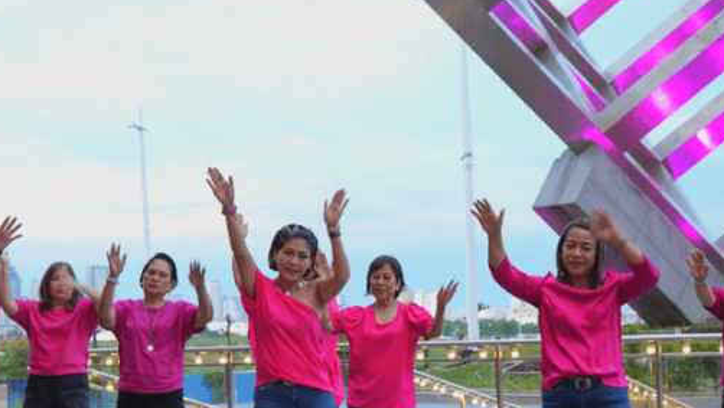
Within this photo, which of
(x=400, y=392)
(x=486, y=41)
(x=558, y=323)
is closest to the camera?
(x=558, y=323)

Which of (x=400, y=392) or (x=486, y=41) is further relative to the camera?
(x=486, y=41)

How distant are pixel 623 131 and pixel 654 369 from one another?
438 cm

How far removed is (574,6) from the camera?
14096 mm

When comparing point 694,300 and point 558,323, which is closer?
point 558,323

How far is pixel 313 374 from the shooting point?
4.72 m

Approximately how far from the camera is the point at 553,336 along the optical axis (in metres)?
4.82

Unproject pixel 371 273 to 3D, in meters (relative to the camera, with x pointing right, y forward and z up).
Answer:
(0.06, 6.15, -0.43)

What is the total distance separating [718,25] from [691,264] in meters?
6.56

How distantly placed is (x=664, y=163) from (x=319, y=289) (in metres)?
9.48

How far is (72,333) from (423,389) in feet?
10.9

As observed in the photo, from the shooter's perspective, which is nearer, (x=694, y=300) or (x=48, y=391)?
(x=48, y=391)

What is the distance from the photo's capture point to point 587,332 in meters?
4.75

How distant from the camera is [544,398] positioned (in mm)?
4791

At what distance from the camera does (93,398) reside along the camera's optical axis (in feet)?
32.7

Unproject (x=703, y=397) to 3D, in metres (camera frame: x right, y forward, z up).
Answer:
(2.78, 8.32, -1.58)

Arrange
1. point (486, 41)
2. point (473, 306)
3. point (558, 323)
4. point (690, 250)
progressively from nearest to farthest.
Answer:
1. point (558, 323)
2. point (486, 41)
3. point (690, 250)
4. point (473, 306)

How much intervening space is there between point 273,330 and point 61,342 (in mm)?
2328

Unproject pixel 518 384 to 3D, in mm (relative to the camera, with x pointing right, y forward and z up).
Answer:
(1333, 8611, -1541)

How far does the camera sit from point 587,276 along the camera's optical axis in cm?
500

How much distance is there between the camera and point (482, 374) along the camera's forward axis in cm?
871

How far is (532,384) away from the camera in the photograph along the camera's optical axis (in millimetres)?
8571

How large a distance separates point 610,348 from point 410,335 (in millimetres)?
1557
